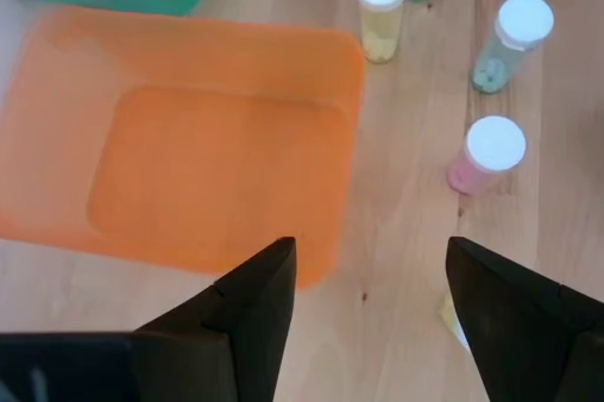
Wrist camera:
**Question:** Could a parallel gripper set to 0.44 m close around the orange bin? Answer yes or no.
**Answer:** yes

**Question:** Given the orange bin and the pink bottle, return the one closer to the camera.
**Answer:** the pink bottle

**Question:** Distance of the orange bin at (176, 152) relative to the pink bottle at (488, 154), in metres?
**Answer:** about 0.19 m

